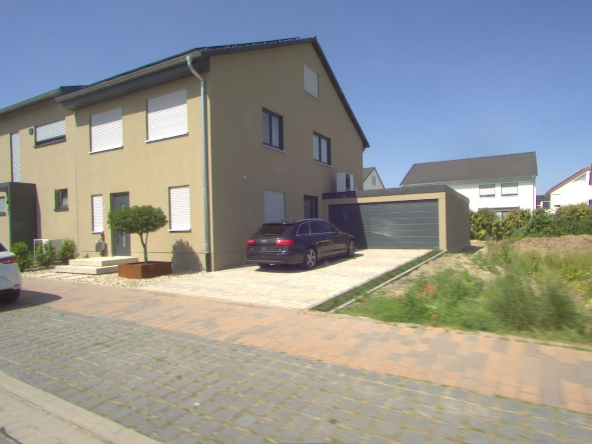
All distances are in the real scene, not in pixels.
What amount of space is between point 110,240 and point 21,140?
7.72 metres

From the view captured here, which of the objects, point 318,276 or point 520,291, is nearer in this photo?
point 520,291

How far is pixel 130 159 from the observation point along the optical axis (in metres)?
12.9

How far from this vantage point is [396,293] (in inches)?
287

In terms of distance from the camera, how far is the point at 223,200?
11.4 m

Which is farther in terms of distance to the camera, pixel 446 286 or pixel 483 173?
pixel 483 173

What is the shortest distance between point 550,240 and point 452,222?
42.2 feet

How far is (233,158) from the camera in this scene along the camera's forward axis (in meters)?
11.8

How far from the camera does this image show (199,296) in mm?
7595

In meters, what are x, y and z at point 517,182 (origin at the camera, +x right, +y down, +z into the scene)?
(23.32, -3.95, 37.09)

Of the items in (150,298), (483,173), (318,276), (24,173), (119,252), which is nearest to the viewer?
(150,298)

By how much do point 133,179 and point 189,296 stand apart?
6.92 meters

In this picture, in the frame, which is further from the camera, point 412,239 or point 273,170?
point 412,239

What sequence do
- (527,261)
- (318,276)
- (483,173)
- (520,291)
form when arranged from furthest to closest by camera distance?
(483,173), (527,261), (318,276), (520,291)

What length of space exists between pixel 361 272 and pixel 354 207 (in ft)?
23.1

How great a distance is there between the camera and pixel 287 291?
769 centimetres

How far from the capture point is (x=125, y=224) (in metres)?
9.90

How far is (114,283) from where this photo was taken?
934 centimetres

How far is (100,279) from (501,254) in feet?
49.6

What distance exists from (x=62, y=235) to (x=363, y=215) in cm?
1250

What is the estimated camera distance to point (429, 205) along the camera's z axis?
1472 centimetres

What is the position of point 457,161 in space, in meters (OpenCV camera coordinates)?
(20.85, -7.50, 45.91)

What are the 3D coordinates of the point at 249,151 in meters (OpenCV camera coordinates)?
(-1.55, -2.32, 12.53)
